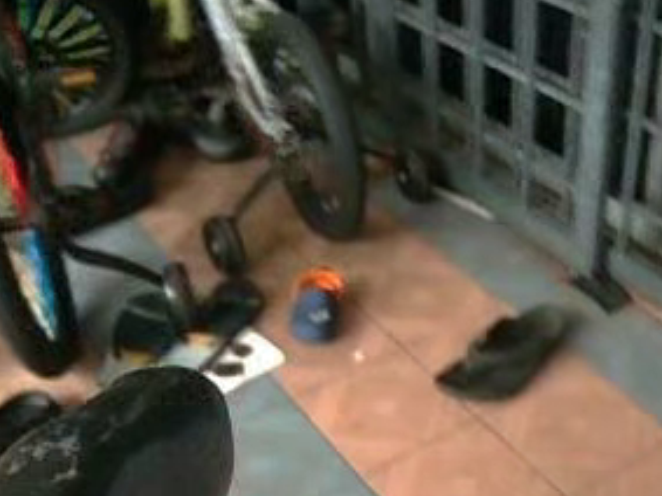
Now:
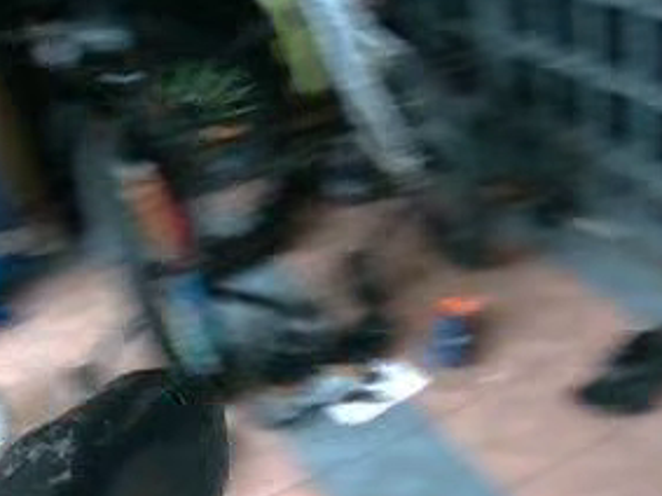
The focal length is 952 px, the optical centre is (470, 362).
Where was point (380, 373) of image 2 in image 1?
[239, 345]
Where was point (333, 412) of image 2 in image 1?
hidden
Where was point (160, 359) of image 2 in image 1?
out of view
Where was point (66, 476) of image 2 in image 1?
on the gripper
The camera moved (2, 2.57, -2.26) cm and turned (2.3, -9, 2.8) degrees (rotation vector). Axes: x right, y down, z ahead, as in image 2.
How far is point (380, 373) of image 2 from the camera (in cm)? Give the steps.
Match in image 1: (239, 345)
Lens distortion: small
Corrected for the turn = (239, 345) rotated by (-2.3, 9, -2.8) degrees = (393, 391)
Shift in y = 391 − 373 = 18 px
Pixels from centre = 391 − 362 = 29 px
Depth = (focal length × move down − pixels from centre × move ahead) / shift = (952 × 2.57 − 29 × (-2.26)) / 18 = (2446.64 − (-65.54)) / 18 = 2512.18 / 18 = 139.6 cm
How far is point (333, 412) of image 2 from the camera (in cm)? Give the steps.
Match in image 1: hidden, so can't triangulate
Depth ≈ 133.4 cm
